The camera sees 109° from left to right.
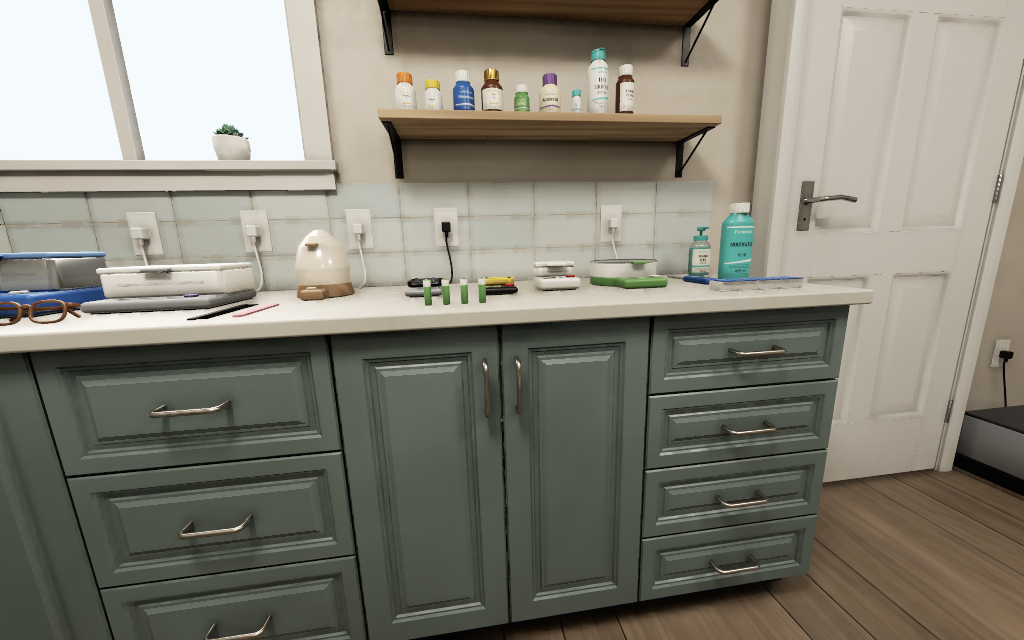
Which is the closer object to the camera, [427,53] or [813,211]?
[427,53]

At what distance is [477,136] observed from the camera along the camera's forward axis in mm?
1040

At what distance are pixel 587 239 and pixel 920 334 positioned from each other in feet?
4.144

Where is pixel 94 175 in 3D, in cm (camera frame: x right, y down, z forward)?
(-108.2, -37.4, 94.6)

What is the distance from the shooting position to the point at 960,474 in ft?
4.599

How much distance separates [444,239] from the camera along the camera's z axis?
1105 millimetres

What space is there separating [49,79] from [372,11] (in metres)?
0.907

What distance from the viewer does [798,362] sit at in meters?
0.790

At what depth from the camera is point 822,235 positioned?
3.840 feet

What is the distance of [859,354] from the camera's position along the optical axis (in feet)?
4.196

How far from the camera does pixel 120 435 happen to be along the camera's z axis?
619 mm

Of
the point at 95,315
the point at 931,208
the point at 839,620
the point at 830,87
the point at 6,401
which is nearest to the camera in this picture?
the point at 6,401

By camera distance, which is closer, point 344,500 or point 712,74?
point 344,500

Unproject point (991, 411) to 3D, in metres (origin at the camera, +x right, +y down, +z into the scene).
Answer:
(1.846, 0.352, 1.405)

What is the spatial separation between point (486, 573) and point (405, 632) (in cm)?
21.2

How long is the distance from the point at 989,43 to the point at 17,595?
9.071 ft

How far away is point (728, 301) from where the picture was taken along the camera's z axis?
70.2 centimetres

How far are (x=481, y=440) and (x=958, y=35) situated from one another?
1839mm

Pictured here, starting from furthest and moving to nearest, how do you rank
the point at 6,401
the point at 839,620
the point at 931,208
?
the point at 931,208
the point at 839,620
the point at 6,401

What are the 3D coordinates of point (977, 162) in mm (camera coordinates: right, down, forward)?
(1529, -517, 1199)

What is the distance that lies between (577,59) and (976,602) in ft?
5.800

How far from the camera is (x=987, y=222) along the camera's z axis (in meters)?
1.248

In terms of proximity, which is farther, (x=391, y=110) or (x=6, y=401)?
(x=391, y=110)
